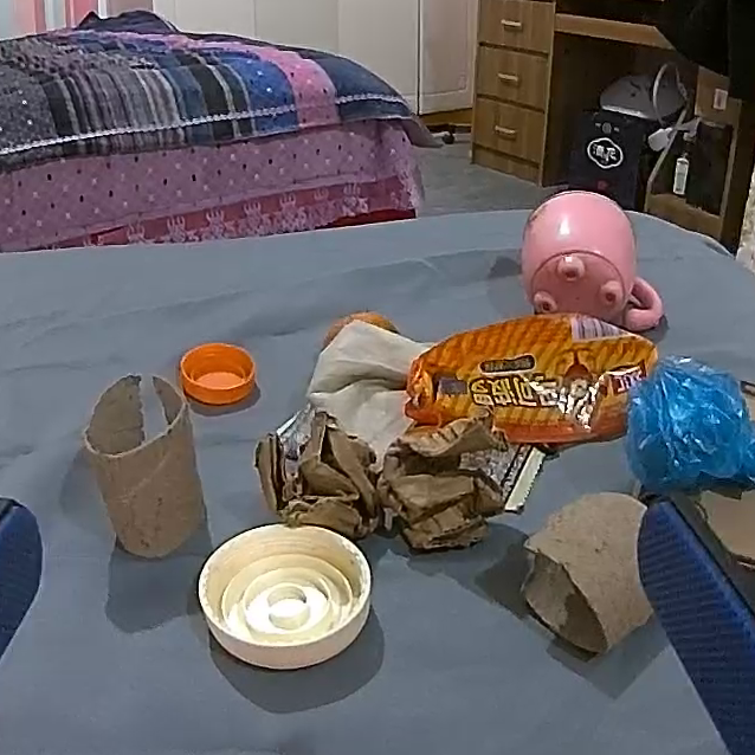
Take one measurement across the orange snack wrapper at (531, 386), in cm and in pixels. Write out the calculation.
Actual span ~ 6.5 cm
Edges: (531, 316), (531, 444)
Span in the image = 444 - 316 = 128 px
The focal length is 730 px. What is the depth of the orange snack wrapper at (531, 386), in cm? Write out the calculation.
Depth = focal length * actual span / span in the image = 730 * 6.5 / 128 = 37.1 cm
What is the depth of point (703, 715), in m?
0.200
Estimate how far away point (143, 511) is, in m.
0.272
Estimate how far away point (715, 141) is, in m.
1.965
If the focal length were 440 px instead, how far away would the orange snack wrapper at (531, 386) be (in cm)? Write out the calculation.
Depth = focal length * actual span / span in the image = 440 * 6.5 / 128 = 22.3 cm
